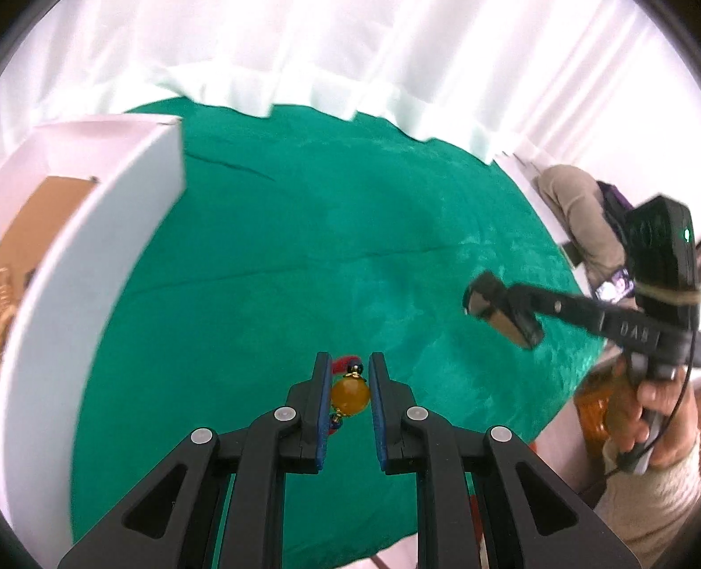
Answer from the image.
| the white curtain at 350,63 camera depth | 396 mm. |
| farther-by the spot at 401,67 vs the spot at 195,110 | 67 mm. |
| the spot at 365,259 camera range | 312 mm. |
